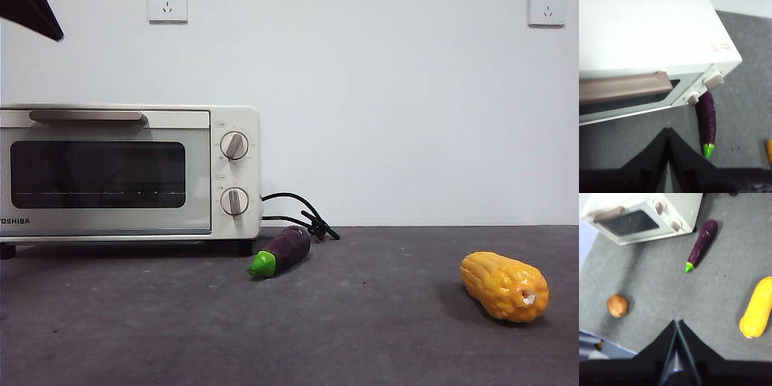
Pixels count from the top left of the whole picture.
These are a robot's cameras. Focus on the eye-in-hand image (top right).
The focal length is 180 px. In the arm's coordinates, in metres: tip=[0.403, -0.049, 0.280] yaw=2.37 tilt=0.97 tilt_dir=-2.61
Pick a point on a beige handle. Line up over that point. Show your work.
Beige handle: at (609, 89)
Spot straight below the gripper: (616, 186)
Error right in the image ≈ -0.045 m
Error up in the image ≈ 0.076 m
Image right, in the arm's axes = (cos(yaw), sin(yaw)) = (cos(2.37), sin(2.37)) = (-0.717, 0.697)
Image up, in the arm's axes = (-sin(yaw), cos(yaw)) = (-0.697, -0.717)
Move = error right × image right + error up × image up = -0.045 × (-0.717, 0.697) + 0.076 × (-0.697, -0.717) = (-0.021, -0.086) m
New position = tip + move = (0.403, -0.049) + (-0.021, -0.086) = (0.382, -0.135) m
Distance to move = √((-0.021)² + (-0.086)²) = 0.089 m
Lined up before the move (within 0.02 m)? 0.089 ≥ 0.02, so no
